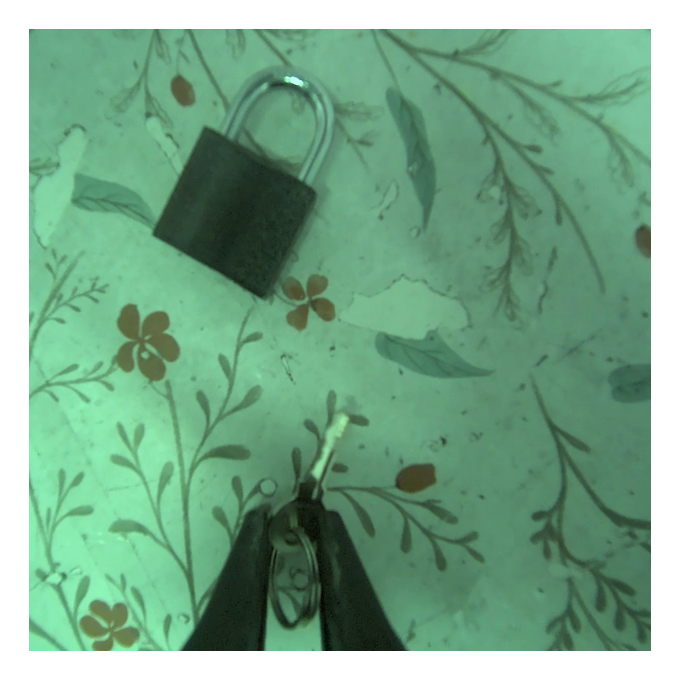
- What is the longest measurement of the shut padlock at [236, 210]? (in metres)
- Approximately 0.056m.
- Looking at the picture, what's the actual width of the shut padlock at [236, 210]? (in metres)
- Something like 0.032m.
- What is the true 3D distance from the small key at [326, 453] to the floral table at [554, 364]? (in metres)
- Around 0.066m, point to point.
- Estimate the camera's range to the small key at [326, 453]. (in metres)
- 0.097m.
